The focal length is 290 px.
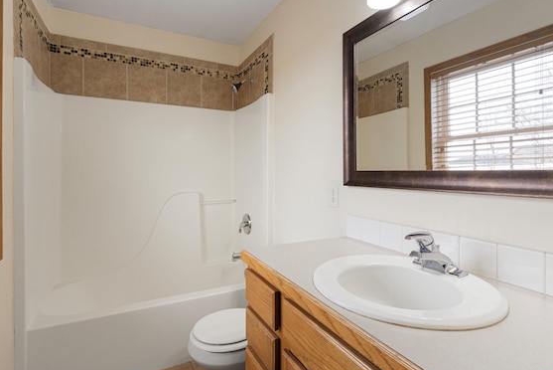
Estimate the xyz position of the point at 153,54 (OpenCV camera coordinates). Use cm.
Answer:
(-107, -114, 242)

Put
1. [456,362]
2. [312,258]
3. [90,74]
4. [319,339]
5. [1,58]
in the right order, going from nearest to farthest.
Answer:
[456,362], [319,339], [312,258], [1,58], [90,74]

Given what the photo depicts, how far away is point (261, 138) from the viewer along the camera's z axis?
225 centimetres

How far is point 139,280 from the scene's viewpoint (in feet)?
7.55

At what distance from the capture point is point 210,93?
2.70m

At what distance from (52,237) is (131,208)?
22.2 inches

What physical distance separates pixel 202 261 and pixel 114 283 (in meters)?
0.70

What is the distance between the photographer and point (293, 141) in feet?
6.17

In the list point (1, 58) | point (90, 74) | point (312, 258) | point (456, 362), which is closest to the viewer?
point (456, 362)

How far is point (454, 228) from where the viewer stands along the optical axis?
0.96 m

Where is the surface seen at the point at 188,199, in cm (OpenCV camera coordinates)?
(-80, 13, 256)

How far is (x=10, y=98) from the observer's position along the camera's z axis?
53.0 inches

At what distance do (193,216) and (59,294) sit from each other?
1.08 meters

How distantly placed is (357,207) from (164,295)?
72.7 inches

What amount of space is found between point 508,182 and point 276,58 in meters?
1.68

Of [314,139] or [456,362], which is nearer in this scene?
[456,362]

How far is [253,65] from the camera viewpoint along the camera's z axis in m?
2.46

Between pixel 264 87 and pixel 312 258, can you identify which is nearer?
pixel 312 258

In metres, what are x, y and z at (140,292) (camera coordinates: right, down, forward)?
(-1.09, 0.86, 2.28)

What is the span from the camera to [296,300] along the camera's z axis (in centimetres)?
78

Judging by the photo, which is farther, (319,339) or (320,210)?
(320,210)

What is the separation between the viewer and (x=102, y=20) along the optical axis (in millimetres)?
2218

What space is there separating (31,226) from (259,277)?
1.42 metres
